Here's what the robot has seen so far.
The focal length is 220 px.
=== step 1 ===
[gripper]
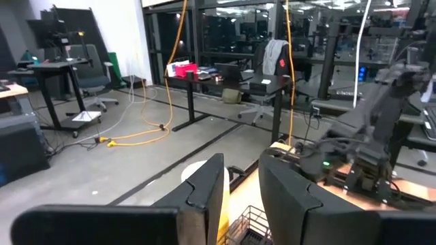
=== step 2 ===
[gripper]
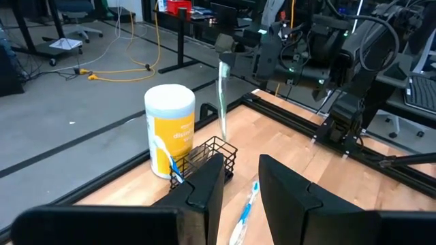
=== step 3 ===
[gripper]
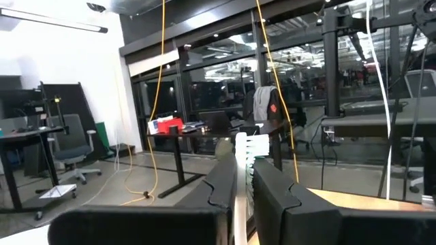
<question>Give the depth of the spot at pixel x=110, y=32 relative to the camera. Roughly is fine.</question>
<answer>It's roughly 4.6 metres from the lens.</answer>
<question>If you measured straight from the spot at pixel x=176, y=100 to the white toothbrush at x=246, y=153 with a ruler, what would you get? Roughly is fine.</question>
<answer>About 4.3 metres.</answer>
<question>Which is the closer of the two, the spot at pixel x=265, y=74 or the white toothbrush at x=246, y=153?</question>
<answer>The white toothbrush at x=246, y=153 is nearer.</answer>
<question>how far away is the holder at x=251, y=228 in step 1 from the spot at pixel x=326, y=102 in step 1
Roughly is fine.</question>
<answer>I get 0.8 metres.</answer>
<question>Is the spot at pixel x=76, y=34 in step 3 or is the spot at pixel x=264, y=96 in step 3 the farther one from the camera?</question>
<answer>I think the spot at pixel x=76, y=34 in step 3.</answer>
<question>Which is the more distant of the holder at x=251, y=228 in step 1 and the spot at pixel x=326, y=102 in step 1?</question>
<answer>That's the spot at pixel x=326, y=102 in step 1.</answer>
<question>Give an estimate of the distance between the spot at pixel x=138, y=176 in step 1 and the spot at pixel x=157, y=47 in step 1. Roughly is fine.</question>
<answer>Just about 3.6 metres.</answer>
